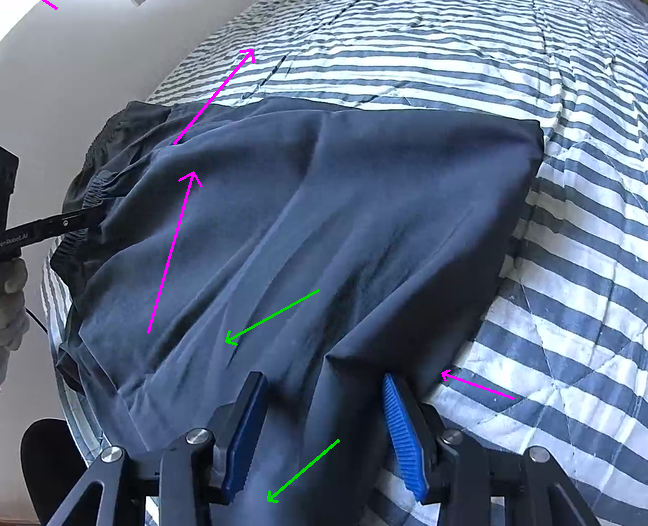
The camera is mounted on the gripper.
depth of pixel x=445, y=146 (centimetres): 13
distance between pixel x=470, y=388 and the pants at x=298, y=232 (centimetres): 11
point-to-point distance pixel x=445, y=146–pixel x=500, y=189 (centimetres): 4
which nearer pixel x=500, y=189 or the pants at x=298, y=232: pixel x=500, y=189
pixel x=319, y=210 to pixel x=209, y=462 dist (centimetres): 12
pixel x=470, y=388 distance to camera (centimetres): 10
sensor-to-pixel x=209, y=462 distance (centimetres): 6
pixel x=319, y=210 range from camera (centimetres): 15
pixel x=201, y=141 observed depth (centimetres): 19
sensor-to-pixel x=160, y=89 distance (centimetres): 47
